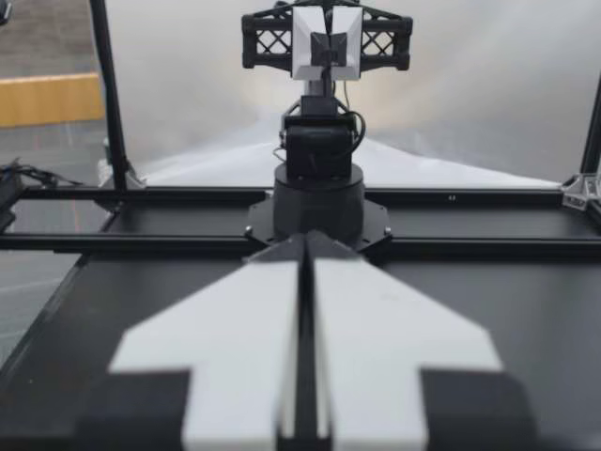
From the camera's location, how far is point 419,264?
670 millimetres

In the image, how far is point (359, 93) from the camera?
914 mm

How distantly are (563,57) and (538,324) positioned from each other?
421 millimetres

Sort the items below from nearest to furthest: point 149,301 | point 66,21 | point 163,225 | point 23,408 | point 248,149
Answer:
point 23,408, point 149,301, point 163,225, point 248,149, point 66,21

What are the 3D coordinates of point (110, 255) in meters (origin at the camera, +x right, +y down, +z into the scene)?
(-0.219, 0.024, 0.699)

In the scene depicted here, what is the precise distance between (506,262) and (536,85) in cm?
30.2

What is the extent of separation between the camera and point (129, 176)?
2.859ft

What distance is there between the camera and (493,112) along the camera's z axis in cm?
86.5

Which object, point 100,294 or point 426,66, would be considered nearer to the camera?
point 100,294

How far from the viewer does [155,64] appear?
86.6cm

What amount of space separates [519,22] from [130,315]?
62.5 centimetres

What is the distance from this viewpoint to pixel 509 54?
0.823 metres

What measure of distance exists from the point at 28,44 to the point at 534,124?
2.882 metres

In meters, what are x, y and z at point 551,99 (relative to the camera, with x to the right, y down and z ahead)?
(0.353, -0.188, 0.830)

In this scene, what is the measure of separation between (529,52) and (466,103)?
0.353ft

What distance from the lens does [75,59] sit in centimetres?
311.9

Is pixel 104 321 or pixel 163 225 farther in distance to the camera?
pixel 163 225

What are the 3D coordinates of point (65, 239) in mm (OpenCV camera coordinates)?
(-277, 6, 714)

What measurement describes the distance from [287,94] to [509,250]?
0.404 metres

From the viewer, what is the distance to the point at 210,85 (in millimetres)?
887

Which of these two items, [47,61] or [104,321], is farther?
[47,61]

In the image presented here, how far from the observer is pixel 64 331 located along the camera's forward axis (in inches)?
22.29

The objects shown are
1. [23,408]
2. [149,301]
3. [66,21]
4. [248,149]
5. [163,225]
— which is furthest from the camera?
[66,21]
